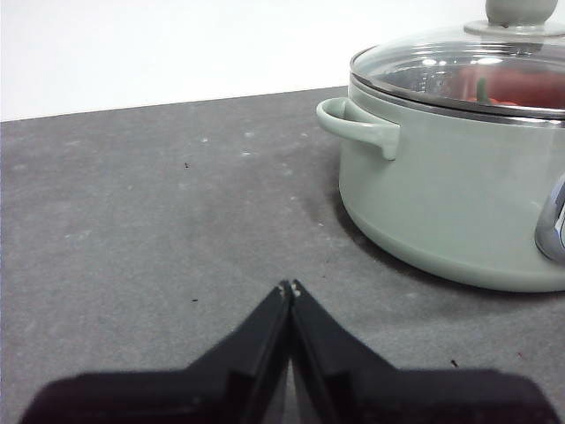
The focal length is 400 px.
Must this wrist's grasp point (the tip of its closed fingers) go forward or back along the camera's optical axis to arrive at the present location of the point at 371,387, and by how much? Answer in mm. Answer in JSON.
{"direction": "back", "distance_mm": 79}

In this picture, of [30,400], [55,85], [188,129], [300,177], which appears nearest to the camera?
[30,400]

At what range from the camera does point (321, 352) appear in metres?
0.085

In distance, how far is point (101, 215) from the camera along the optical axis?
1.324 feet

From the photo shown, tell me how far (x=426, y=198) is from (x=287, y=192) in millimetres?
194

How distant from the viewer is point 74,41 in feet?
2.088

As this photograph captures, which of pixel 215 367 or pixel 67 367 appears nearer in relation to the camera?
pixel 215 367

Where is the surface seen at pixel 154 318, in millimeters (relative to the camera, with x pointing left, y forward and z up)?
(95, 285, -75)

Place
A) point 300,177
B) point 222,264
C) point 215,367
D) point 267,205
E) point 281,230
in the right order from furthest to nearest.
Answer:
point 300,177
point 267,205
point 281,230
point 222,264
point 215,367

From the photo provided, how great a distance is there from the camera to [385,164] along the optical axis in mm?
277

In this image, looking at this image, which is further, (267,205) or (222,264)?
(267,205)

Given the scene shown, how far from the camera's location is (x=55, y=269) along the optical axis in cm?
33.3

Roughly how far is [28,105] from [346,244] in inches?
23.84

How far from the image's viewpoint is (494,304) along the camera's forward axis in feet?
0.935

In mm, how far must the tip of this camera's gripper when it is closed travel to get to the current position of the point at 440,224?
166

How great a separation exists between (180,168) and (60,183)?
135 millimetres

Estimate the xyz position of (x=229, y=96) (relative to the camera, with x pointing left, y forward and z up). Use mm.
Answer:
(110, 752, 217)

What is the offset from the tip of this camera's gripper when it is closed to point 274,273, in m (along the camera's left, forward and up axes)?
(0.011, 0.189, -0.022)

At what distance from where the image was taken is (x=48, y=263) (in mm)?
340

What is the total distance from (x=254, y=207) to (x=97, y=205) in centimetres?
16.4

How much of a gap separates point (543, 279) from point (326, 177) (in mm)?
248

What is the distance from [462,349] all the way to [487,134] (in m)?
0.133

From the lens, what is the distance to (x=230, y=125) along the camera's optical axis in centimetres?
61.7

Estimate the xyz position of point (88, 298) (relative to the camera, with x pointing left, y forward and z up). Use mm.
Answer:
(151, 304, -65)

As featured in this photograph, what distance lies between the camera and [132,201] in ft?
1.393

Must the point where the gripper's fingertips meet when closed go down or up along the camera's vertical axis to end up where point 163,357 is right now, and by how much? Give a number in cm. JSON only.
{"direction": "down", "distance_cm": 6.5}
